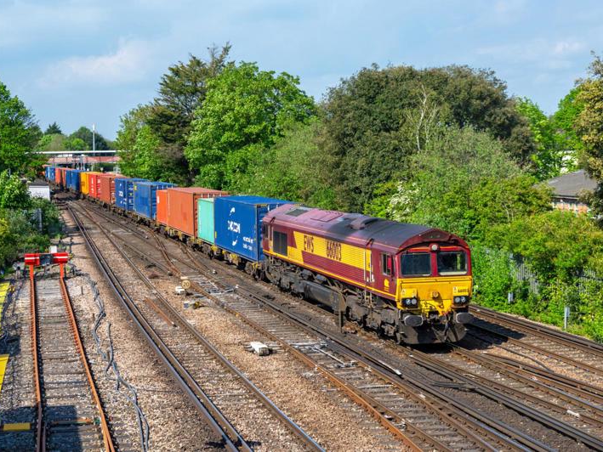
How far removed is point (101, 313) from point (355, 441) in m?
13.5

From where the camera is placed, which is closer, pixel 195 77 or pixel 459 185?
pixel 459 185

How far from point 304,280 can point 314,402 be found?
33.5 feet

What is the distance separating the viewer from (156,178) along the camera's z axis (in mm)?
72048

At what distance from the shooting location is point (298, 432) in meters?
12.9

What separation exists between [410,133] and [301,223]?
13.7 metres

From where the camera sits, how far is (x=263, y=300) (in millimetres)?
25598

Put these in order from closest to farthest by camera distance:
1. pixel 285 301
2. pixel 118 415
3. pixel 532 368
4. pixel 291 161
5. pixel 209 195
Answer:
pixel 118 415
pixel 532 368
pixel 285 301
pixel 209 195
pixel 291 161

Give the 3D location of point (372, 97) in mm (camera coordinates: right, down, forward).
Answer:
(4035, -7278, 38362)

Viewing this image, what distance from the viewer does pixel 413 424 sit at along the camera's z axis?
13.4 metres

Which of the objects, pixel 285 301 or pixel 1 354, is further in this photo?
pixel 285 301

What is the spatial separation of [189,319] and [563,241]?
41.9ft

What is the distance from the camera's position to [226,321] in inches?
893

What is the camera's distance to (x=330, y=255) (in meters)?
22.2

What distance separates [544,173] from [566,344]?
162 ft

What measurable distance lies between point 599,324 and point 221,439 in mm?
13052

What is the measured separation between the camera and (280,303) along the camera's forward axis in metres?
25.5

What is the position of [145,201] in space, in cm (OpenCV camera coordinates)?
(-1152, -179, 5032)

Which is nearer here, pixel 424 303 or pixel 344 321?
pixel 424 303

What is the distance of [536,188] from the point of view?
29.9 m

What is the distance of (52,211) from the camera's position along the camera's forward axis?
48.0m

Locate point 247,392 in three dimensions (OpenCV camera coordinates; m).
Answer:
(-1.22, 3.82, 15.54)

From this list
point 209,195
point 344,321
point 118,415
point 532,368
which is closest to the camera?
point 118,415
